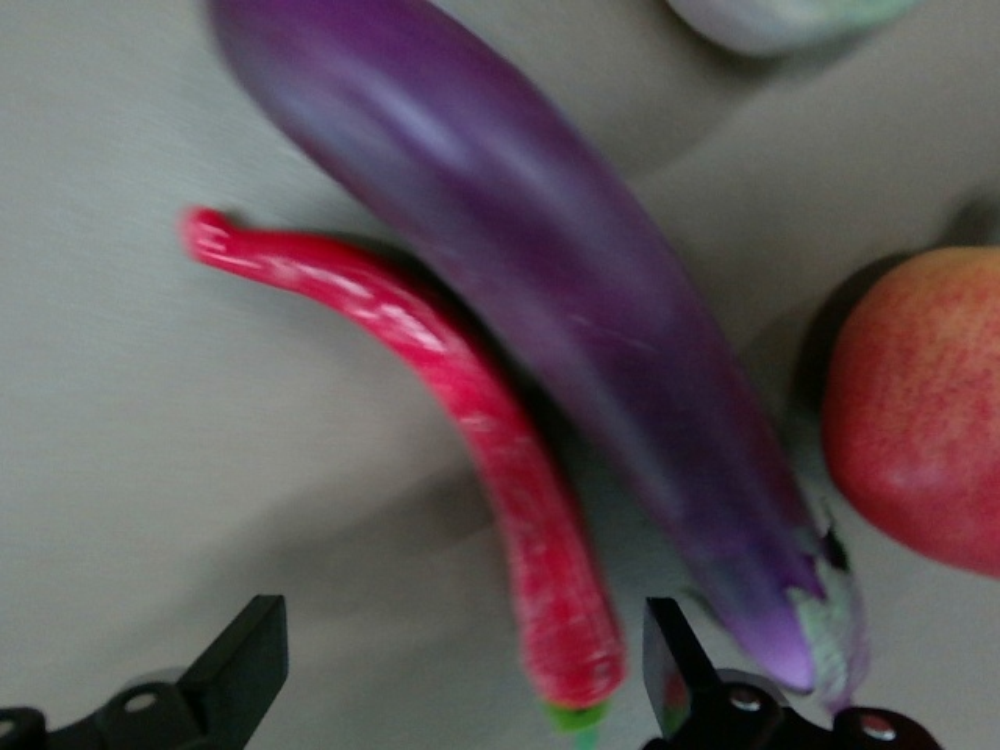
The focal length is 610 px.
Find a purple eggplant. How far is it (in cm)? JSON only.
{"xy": [414, 116], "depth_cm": 10.0}
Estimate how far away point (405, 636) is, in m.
0.178
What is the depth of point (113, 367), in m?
0.147
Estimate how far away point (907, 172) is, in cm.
15.1
